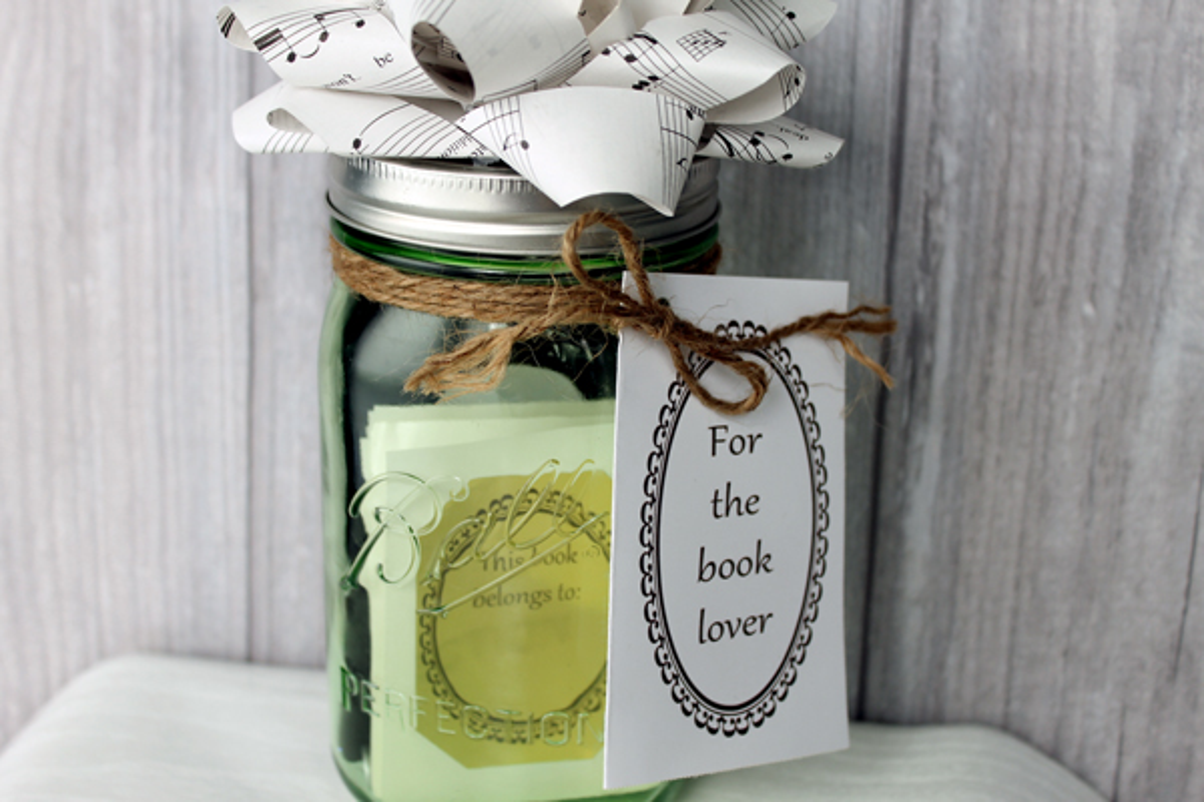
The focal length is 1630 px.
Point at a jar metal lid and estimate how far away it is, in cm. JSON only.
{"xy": [500, 209], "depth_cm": 35.4}
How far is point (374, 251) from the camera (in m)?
0.376
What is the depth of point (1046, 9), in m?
0.430
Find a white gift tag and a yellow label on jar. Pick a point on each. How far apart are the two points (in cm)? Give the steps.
White gift tag: pixel (727, 544), depth ≈ 38.1 cm
Yellow label on jar: pixel (516, 620), depth ≈ 39.2 cm
Gap across the image ≈ 5.3 cm
Depth gap = 39.2 − 38.1 = 1.1 cm
Total distance = √(gap across the image² + depth gap²) = √(5.3² + 1.1²) = 5.4 cm
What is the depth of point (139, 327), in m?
0.474
